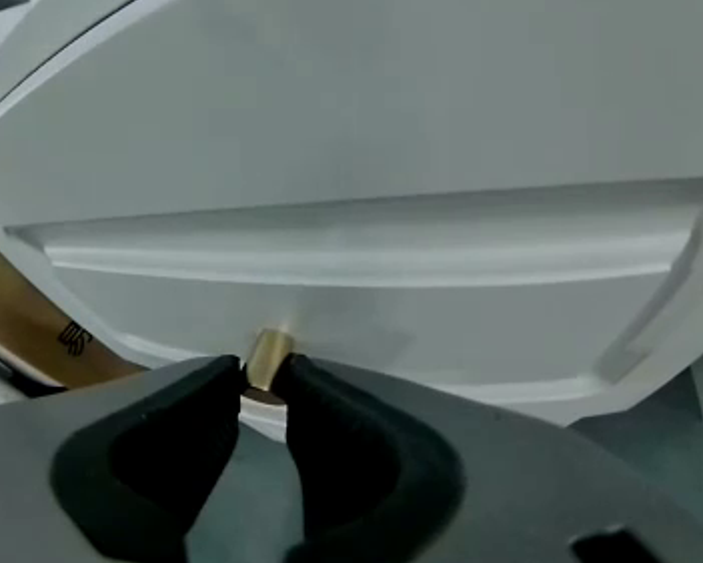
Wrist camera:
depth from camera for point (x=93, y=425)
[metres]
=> 0.053 metres.
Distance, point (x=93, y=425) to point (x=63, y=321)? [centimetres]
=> 33.8 centimetres.
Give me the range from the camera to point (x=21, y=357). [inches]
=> 8.4 inches.
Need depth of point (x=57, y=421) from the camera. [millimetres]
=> 49 millimetres.
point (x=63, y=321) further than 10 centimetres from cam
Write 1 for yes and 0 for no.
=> 1
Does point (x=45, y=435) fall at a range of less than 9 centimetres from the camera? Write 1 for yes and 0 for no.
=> 1
